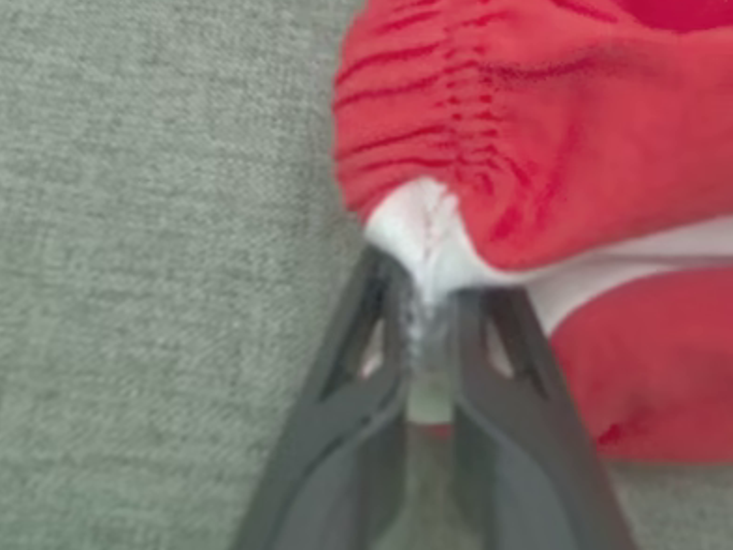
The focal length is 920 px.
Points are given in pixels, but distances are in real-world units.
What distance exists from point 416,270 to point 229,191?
4.1 centimetres

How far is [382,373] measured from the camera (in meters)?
0.084

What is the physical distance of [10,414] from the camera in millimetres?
105

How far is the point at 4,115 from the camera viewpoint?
125 millimetres

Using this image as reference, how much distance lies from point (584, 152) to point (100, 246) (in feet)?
0.204

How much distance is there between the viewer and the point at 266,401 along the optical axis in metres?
0.110

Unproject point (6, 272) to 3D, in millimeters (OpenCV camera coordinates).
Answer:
(-44, 0, 113)

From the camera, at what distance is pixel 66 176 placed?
0.121 metres

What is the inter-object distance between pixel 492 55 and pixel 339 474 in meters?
0.049

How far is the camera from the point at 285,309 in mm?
116

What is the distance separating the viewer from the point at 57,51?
5.22 inches

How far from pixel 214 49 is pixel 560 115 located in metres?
0.063

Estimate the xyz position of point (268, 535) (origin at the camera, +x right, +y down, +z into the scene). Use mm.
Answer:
(-7, 20, 69)

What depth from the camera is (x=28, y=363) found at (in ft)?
0.354

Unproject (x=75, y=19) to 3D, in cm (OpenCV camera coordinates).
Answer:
(-4.3, -3.8, 13.6)

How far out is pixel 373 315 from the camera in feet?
0.306
